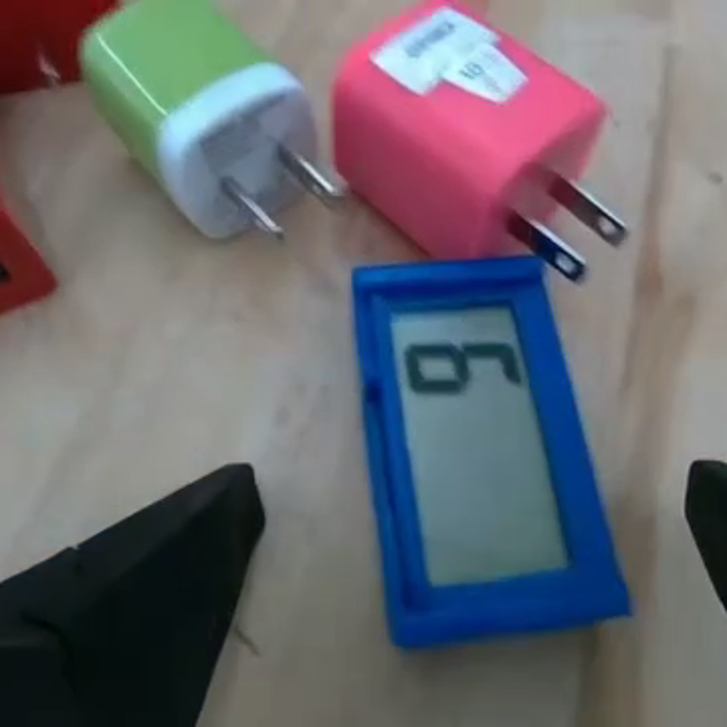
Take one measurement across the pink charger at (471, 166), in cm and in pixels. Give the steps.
Real span ≈ 3.6 cm
Edge pixels: (419, 243), (542, 63)
Span in pixels = sqrt((542 - 419)^2 + (243 - 63)^2) = 218 px
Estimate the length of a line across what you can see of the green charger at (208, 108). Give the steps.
Real span ≈ 2.9 cm
Edge pixels: (141, 167), (270, 56)
Span in pixels = sqrt((270 - 141)^2 + (167 - 56)^2) = 170 px
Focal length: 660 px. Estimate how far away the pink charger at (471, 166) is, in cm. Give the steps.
Depth = focal length * real span / span in pixels = 660 * 3.6 / 218 = 10.9 cm
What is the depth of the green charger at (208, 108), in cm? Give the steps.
Depth = focal length * real span / span in pixels = 660 * 2.9 / 170 = 11.3 cm
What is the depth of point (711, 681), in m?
0.099
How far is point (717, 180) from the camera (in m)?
0.136
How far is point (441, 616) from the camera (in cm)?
9.0
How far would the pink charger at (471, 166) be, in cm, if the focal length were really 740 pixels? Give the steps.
Depth = focal length * real span / span in pixels = 740 * 3.6 / 218 = 12.2 cm
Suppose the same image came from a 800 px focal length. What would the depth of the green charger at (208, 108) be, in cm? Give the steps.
Depth = focal length * real span / span in pixels = 800 * 2.9 / 170 = 13.6 cm
